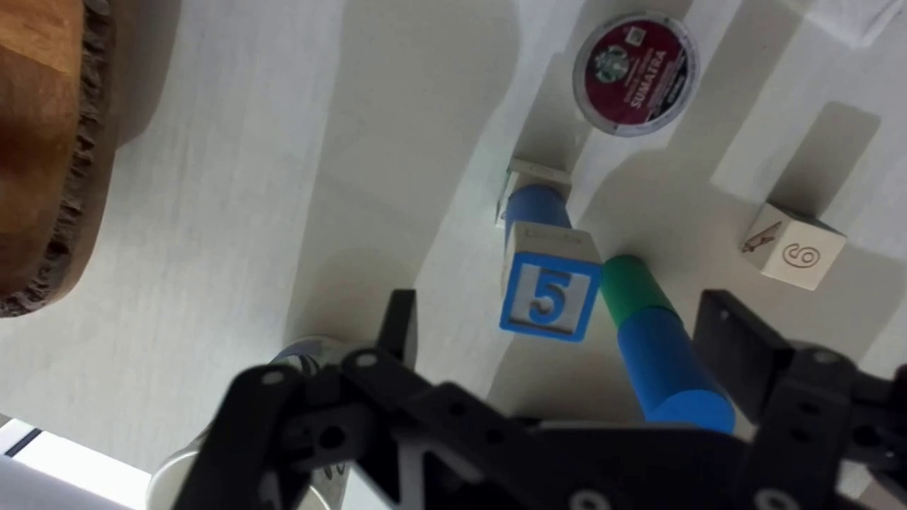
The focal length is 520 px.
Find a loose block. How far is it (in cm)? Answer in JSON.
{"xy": [795, 246], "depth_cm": 24.8}
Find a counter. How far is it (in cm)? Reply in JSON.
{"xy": [390, 142], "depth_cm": 27.4}
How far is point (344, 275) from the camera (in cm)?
30.7
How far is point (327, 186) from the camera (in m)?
0.29
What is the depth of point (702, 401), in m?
0.18
